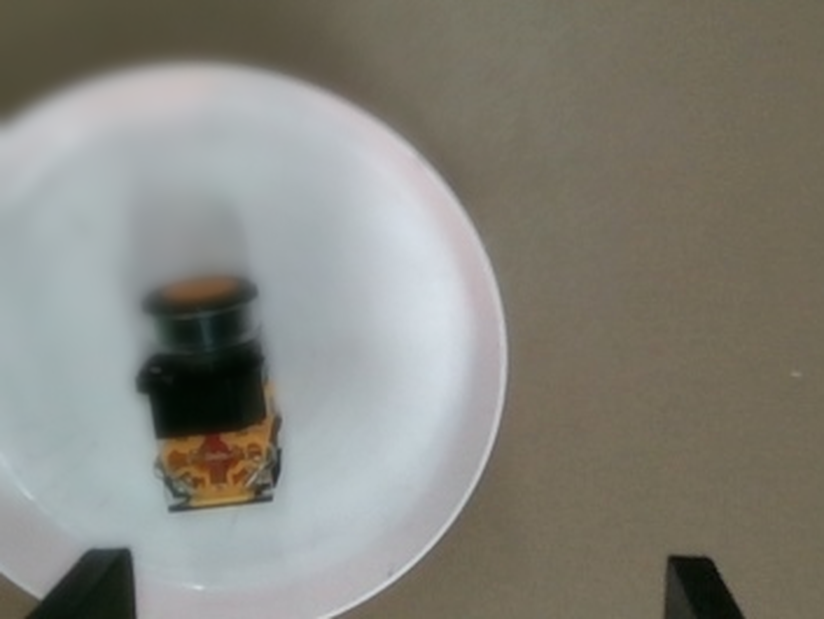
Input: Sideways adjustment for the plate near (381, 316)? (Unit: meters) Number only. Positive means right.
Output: -0.016
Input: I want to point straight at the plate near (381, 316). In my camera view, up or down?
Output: up
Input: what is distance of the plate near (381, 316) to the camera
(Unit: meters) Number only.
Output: 0.295
